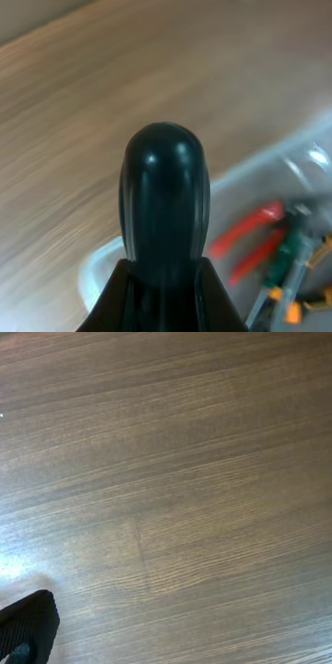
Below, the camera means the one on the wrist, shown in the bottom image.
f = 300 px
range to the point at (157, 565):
37.2 centimeters
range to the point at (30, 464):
40.5 centimeters
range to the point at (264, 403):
37.9 centimeters
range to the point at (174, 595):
36.6 centimeters
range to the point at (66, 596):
38.1 centimeters
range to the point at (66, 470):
39.9 centimeters
